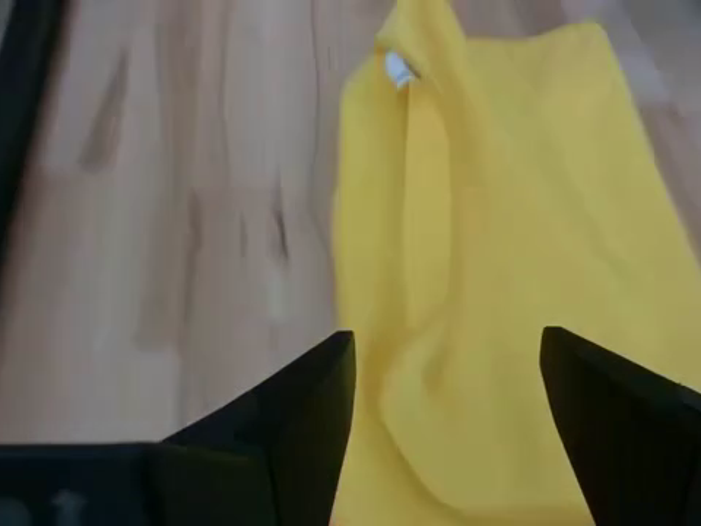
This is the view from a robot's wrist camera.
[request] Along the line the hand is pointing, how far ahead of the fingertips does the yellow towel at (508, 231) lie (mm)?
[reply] approx. 159 mm
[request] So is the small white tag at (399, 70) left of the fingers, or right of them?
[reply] left
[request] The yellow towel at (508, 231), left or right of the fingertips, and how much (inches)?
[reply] 1.9 in to the right
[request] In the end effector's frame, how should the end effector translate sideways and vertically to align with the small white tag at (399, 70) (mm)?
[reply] 12 mm to the left and 71 mm up
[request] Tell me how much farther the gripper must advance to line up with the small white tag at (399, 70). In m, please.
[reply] approx. 0.226 m
